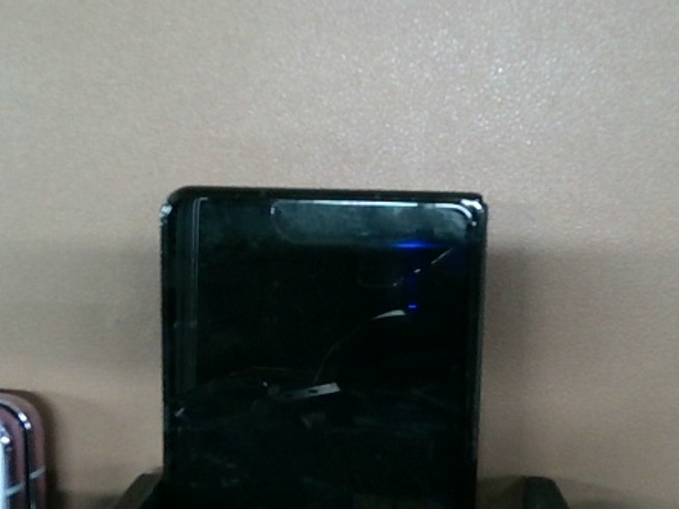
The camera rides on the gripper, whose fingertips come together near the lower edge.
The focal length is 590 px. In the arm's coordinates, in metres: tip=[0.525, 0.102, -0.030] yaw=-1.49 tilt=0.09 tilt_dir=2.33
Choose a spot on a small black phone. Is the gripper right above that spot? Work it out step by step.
Small black phone: at (323, 311)
Where the gripper would land: (346, 488)
Gap right in the image ≈ 0.001 m
Gap up in the image ≈ 0.058 m
Image right, in the arm's axes = (cos(yaw), sin(yaw)) = (cos(-1.49), sin(-1.49)) = (0.081, -0.997)
Image up, in the arm's axes = (-sin(yaw), cos(yaw)) = (0.997, 0.081)
Move = gap right × image right + gap up × image up = 0.001 × (0.081, -0.997) + 0.058 × (0.997, 0.081) = (0.058, 0.004) m
Target = tip + move = (0.525, 0.102) + (0.058, 0.004) = (0.583, 0.106) m
Distance to move = √(0.058² + 0.004²) = 0.058 m
Lined up (within 0.02 m)? 0.058 ≥ 0.02, so no
